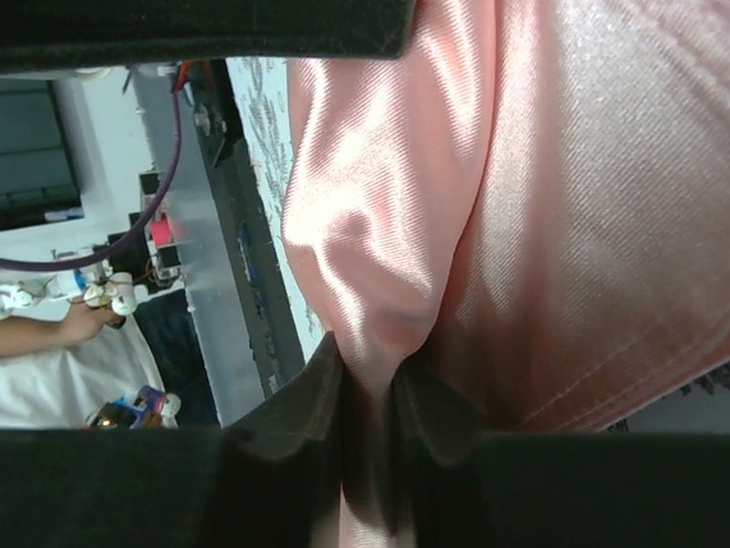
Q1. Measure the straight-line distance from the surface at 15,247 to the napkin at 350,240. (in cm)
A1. 240.8 cm

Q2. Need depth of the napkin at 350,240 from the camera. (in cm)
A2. 10.4 cm

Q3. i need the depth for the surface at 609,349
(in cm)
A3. 8.4 cm

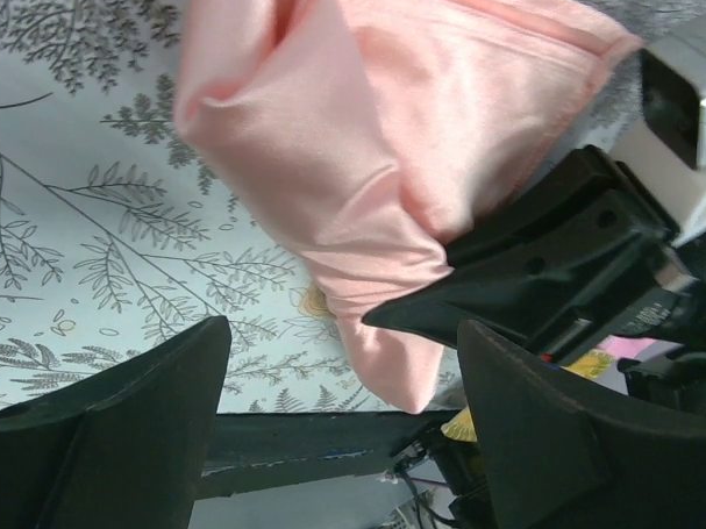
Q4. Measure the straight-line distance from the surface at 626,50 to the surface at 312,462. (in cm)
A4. 38.9 cm

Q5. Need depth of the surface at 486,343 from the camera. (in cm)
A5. 12.1 cm

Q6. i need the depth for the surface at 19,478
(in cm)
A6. 5.5 cm

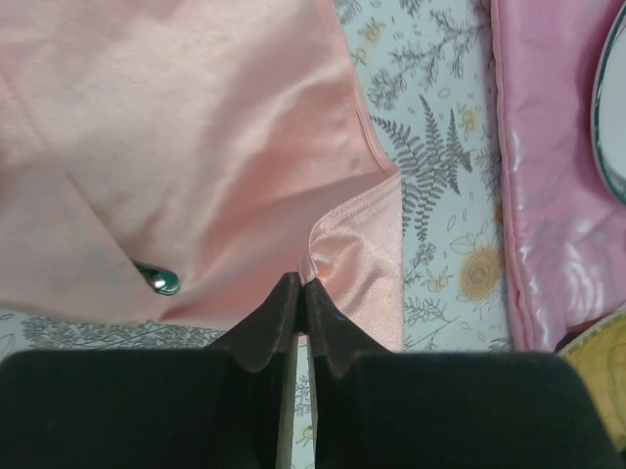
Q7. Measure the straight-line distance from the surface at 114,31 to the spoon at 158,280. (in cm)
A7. 12.3 cm

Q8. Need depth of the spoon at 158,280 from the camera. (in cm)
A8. 20.3 cm

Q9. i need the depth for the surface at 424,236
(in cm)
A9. 27.8 cm

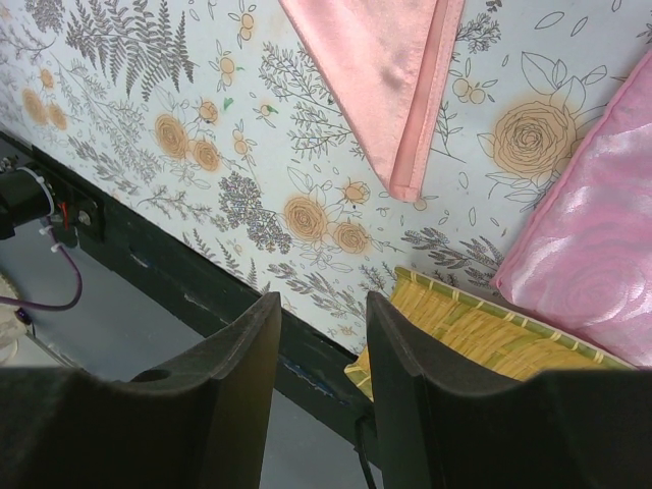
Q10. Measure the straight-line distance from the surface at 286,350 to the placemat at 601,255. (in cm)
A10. 30.5 cm

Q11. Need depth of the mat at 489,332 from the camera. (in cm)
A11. 26.7 cm

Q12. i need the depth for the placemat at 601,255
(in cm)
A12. 21.2 cm

